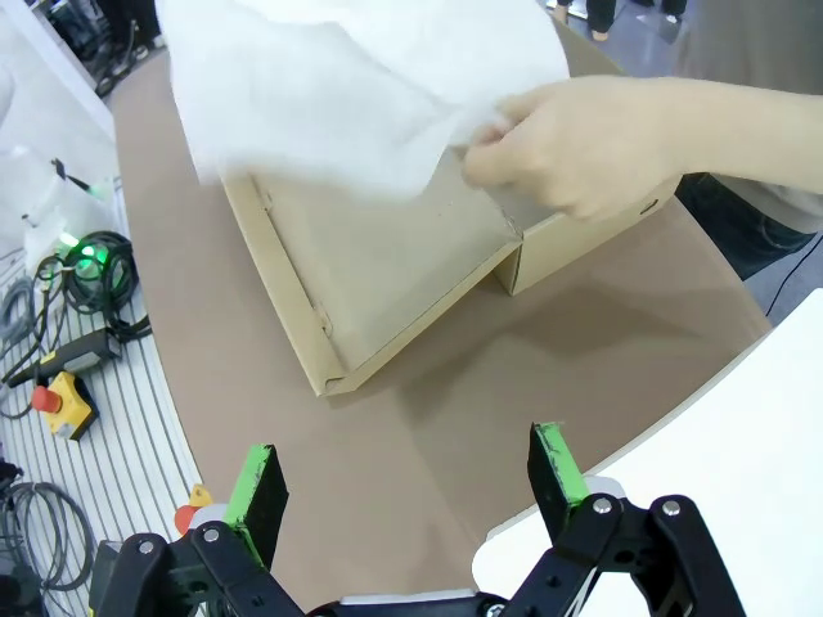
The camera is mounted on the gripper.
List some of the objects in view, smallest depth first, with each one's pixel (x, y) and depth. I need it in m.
cardboard box: [350, 282]; 0.441 m
coiled black cable: [99, 274]; 0.654 m
coiled gray cable: [13, 332]; 0.671 m

